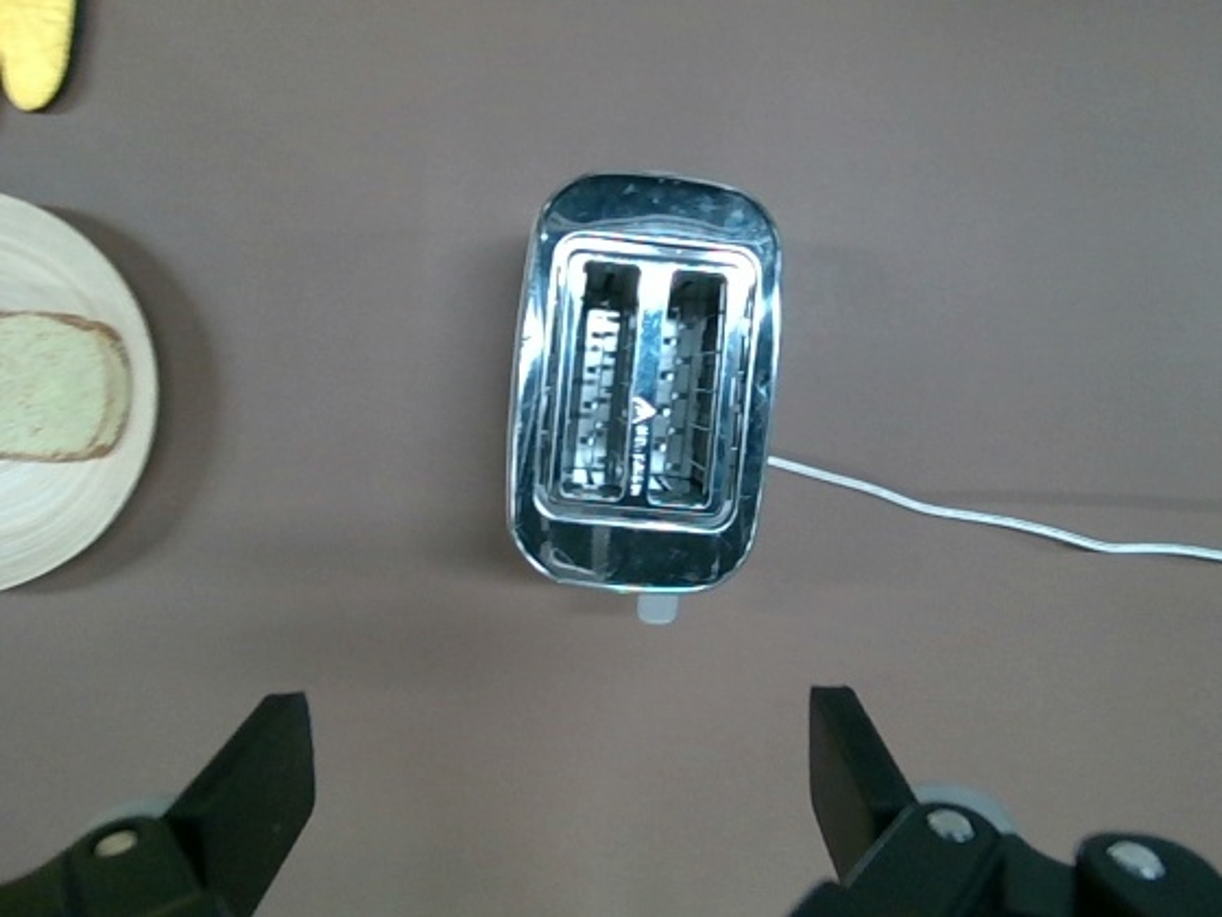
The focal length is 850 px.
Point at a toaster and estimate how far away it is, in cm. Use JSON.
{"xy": [649, 383], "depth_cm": 50.0}
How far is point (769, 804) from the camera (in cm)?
68.9
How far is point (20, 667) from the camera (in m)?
0.661
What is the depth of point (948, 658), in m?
0.694
